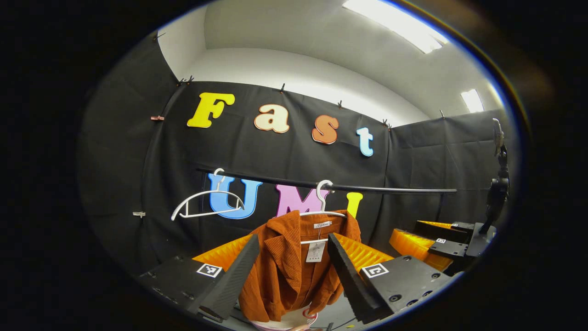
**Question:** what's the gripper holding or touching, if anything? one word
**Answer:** garment

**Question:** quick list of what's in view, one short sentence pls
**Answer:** There are colorful letters on a black curtain, hangers, a rail, a garment, gripper jaws and ceiling lights.

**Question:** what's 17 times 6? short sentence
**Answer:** 17 times 6 is 102.

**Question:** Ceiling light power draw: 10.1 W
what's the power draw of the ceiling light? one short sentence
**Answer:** The ceiling light draws 10.1 W.

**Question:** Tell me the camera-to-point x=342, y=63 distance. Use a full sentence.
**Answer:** Point x=342, y=63 sits 1625 millimeters from the camera.

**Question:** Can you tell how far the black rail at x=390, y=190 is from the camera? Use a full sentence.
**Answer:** From where the picture was taken, the black rail at x=390, y=190 is about 300 millimeters away.

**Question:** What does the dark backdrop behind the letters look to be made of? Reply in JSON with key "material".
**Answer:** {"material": "fabric"}

